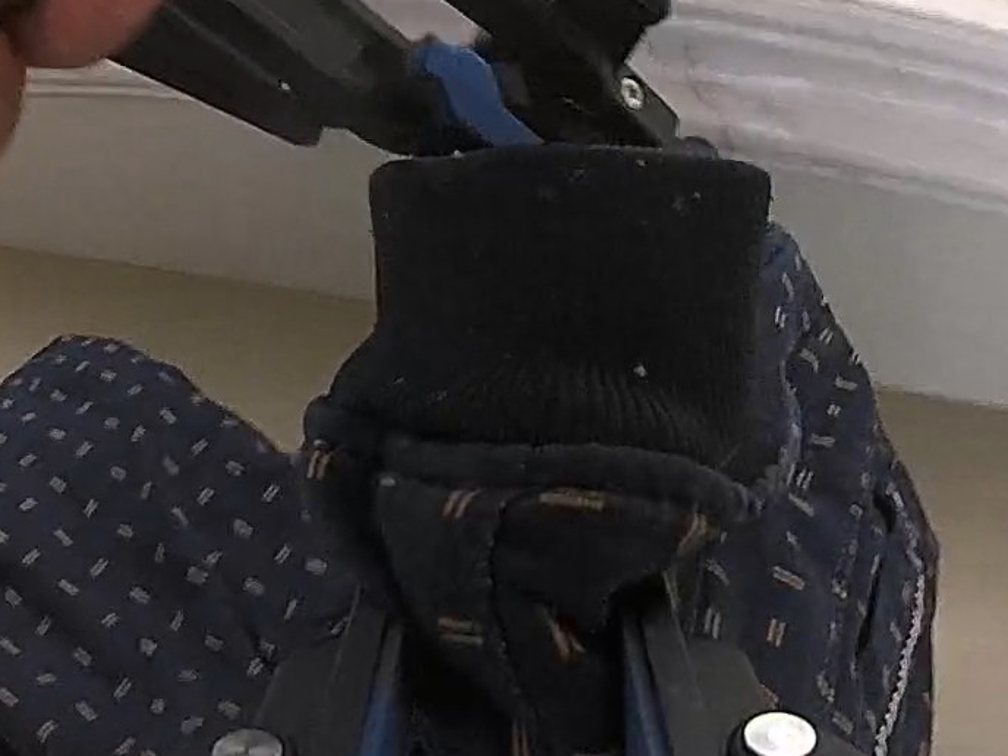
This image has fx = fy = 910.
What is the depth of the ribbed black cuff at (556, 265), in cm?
9.4
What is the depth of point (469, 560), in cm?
9.0
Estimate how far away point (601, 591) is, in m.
0.092
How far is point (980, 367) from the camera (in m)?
0.364
